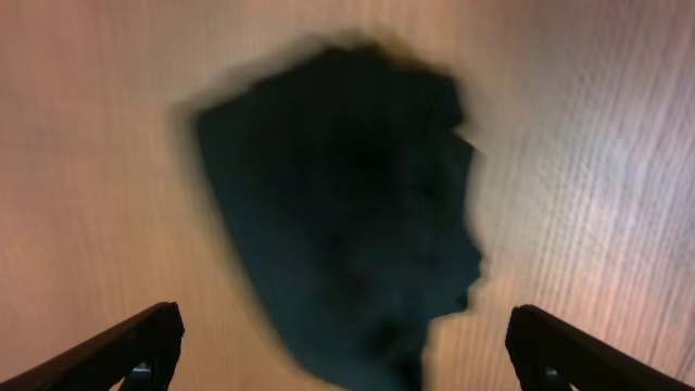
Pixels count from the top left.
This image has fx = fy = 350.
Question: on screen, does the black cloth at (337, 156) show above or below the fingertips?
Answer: Above

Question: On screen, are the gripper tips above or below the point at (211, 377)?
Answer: Above

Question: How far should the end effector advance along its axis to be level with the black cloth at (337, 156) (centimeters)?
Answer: About 9.7 cm

